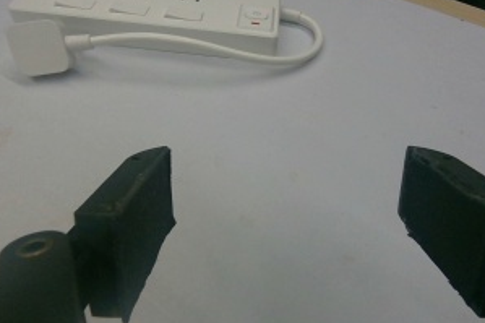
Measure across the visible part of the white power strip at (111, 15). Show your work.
Physical span ≈ 21.8 cm
Edge pixels: (14, 20), (282, 8)
Span in pixels = √((282 − 14)² + (20 − 8)²) = 268 px
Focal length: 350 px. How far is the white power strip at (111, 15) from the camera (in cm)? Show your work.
Depth = focal length × physical span ÷ span in pixels = 350 × 21.8 ÷ 268 = 28.5 cm
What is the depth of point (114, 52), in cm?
28.6
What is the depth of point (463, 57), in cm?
31.7
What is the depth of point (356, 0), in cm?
37.1
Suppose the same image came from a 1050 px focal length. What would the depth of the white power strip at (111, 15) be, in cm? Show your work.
Depth = focal length × physical span ÷ span in pixels = 1050 × 21.8 ÷ 268 = 85.4 cm
